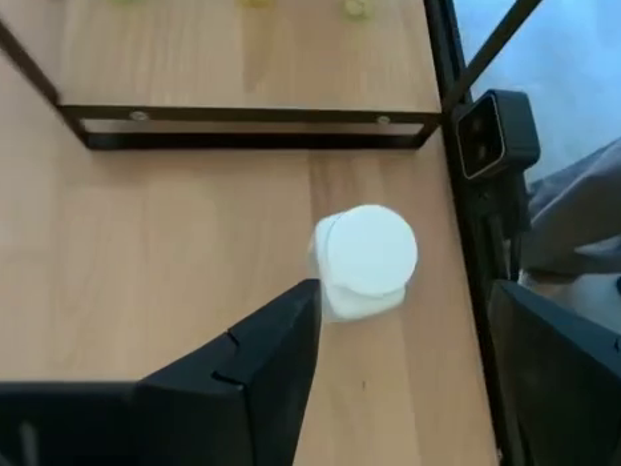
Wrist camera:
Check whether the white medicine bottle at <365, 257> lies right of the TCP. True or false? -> false
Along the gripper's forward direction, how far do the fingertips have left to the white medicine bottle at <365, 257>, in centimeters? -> 7.0 centimeters from the fingertips.
